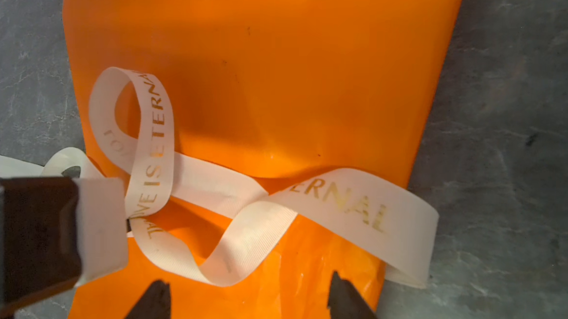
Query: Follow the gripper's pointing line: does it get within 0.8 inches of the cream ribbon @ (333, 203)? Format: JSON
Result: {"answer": false}
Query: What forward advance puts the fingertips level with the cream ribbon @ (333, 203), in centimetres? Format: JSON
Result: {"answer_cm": 3.6}
